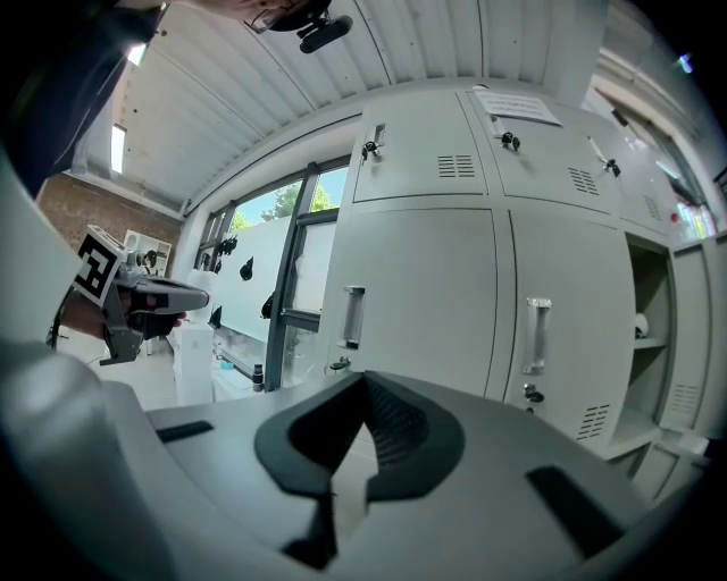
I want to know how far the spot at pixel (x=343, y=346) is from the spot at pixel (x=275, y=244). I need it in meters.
1.59 meters.
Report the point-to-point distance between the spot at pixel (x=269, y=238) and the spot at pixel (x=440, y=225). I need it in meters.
1.77 meters.
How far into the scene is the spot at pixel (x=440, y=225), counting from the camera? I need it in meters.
0.26 meters.
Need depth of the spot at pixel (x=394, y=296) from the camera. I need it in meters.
0.27 meters.
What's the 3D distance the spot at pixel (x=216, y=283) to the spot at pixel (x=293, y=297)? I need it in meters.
0.75 meters.
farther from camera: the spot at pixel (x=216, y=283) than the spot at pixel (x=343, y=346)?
Yep.
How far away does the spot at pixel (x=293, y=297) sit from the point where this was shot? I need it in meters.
1.33 meters.
